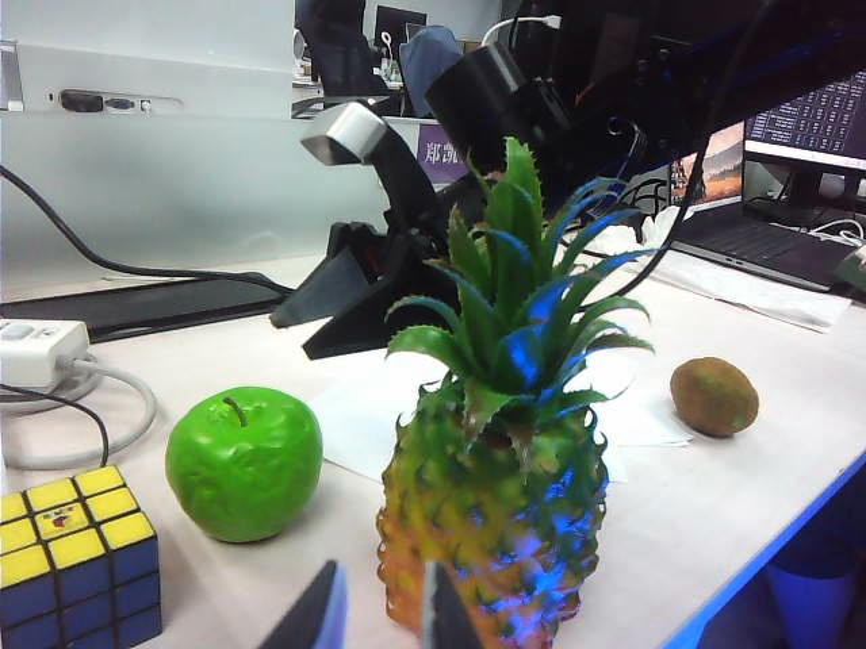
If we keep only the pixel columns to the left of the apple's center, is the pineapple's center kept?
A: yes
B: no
B

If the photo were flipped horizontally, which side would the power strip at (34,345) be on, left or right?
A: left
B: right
B

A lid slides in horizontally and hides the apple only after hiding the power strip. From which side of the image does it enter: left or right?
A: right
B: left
B

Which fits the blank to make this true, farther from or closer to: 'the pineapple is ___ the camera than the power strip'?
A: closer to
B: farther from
A

